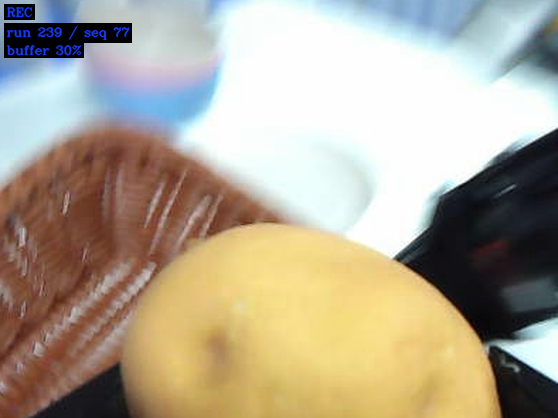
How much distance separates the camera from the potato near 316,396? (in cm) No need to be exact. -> 8 centimetres
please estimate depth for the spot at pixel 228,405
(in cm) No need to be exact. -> 9 centimetres
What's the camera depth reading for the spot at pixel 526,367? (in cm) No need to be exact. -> 12 centimetres
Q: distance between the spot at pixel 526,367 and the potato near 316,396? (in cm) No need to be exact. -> 5 centimetres
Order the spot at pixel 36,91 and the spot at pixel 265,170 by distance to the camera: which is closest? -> the spot at pixel 265,170
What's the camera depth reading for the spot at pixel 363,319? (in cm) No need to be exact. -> 9 centimetres
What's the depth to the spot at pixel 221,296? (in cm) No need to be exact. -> 9 centimetres
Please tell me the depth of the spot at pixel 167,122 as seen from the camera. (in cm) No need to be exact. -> 68 centimetres
